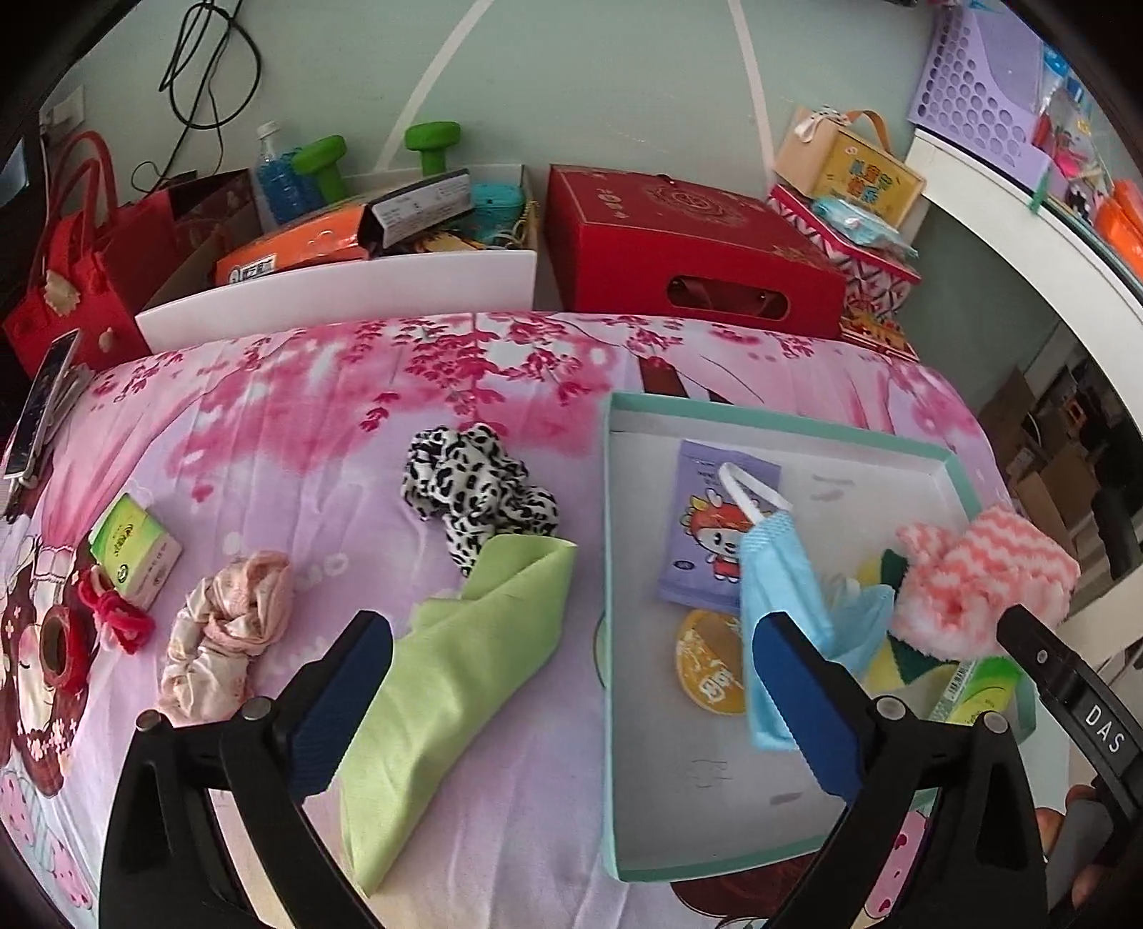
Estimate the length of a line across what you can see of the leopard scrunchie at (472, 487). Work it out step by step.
Physical size ≈ 6.2 cm
Edges: (425, 429), (507, 534)
Size in the image = √((507 - 425)² + (534 - 429)²) = 133 px
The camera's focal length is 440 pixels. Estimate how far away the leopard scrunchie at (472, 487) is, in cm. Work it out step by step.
Distance from the camera = focal length × physical size / size in the image = 440 × 6.2 / 133 = 20.5 cm
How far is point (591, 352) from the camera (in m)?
0.297
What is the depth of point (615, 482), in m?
0.235
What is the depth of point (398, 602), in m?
0.187
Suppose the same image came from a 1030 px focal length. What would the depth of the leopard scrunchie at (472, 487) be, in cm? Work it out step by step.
Distance from the camera = focal length × physical size / size in the image = 1030 × 6.2 / 133 = 48.0 cm
